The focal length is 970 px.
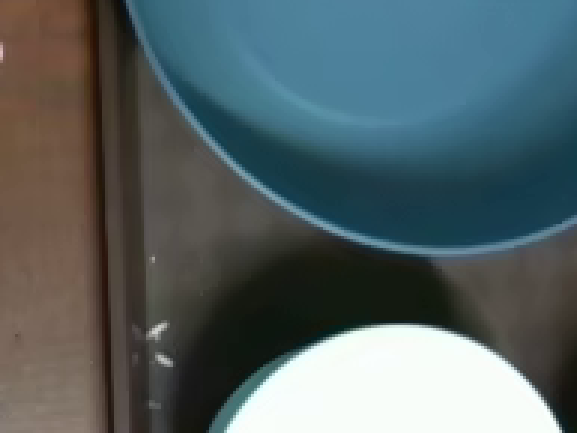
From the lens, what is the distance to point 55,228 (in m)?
0.305

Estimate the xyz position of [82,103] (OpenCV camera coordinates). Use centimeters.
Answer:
(-6.7, -3.7, 30.9)

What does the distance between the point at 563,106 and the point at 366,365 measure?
11.2cm

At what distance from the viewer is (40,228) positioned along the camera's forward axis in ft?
0.996

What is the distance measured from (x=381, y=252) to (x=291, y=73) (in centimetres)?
6.8

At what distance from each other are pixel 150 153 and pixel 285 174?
0.143ft

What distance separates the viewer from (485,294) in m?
0.358

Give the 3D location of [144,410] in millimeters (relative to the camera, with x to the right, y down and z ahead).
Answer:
(-47, 63, 313)

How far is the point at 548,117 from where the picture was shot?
1.130 feet

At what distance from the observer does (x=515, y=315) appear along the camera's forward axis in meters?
0.362

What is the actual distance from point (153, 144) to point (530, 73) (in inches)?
5.22

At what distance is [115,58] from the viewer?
0.311 m

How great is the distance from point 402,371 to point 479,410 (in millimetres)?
28

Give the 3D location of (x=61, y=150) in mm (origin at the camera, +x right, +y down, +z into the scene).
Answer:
(-74, -21, 306)

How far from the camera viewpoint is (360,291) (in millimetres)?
341

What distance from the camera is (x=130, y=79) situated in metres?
0.312

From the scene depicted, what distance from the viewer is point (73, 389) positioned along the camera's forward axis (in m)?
0.307

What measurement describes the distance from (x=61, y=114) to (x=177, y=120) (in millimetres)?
38
